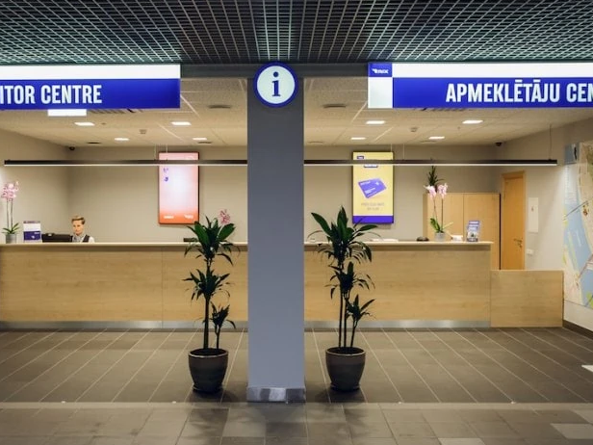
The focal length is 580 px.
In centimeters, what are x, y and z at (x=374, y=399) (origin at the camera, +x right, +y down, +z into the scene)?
(65, 147, 489)

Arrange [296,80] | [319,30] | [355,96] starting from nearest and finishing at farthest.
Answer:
[319,30], [296,80], [355,96]

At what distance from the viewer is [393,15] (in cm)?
358

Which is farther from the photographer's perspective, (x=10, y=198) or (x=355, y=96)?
(x=10, y=198)

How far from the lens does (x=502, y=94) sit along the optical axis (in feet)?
13.9

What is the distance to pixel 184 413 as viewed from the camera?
14.7 ft

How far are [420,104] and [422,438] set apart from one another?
7.76ft

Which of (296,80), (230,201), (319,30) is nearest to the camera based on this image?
(319,30)

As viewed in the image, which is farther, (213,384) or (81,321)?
(81,321)

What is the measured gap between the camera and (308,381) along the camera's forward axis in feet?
17.6

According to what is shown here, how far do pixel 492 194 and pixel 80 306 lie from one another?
7.32m

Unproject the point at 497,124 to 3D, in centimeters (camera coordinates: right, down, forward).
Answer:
(269, -131, 796)

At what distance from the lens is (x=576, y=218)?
7670 millimetres

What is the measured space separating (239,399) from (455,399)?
181 cm

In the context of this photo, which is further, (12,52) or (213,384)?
(213,384)

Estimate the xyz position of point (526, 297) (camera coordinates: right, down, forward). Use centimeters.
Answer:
(305, 99, 789)

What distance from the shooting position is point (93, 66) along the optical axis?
172 inches

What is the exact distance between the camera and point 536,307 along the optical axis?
7917 millimetres

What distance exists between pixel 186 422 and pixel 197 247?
5.34 ft

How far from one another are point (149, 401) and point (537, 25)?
4.00m

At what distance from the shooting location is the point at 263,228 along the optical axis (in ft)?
15.8

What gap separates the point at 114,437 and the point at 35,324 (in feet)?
14.2

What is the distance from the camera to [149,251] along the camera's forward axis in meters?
7.69
